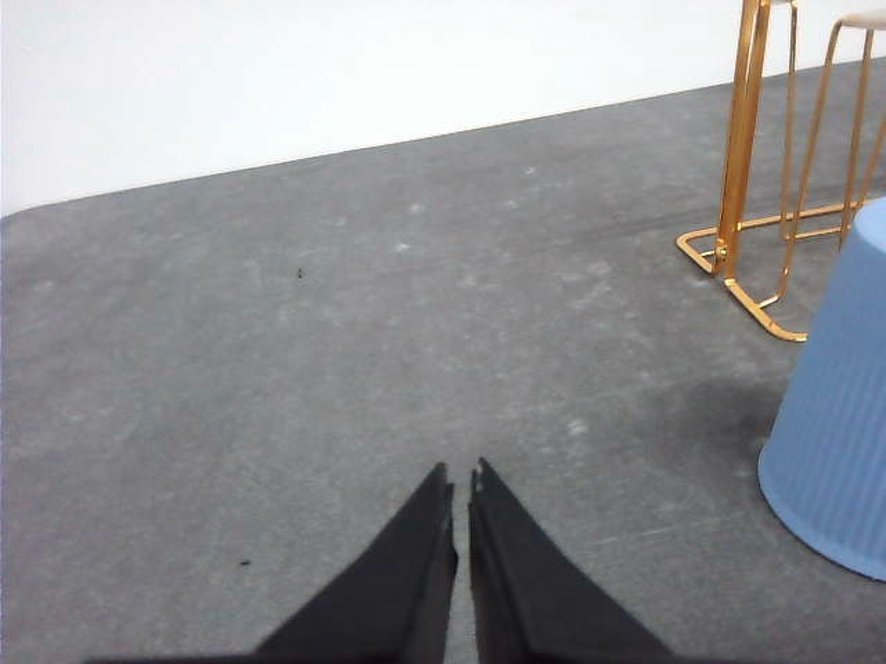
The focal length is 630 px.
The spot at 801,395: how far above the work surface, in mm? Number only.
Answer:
49
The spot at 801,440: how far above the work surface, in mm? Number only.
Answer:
35
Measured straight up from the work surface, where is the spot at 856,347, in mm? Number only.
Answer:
79
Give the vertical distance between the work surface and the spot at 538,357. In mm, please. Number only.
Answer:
0
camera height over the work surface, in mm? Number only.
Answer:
203
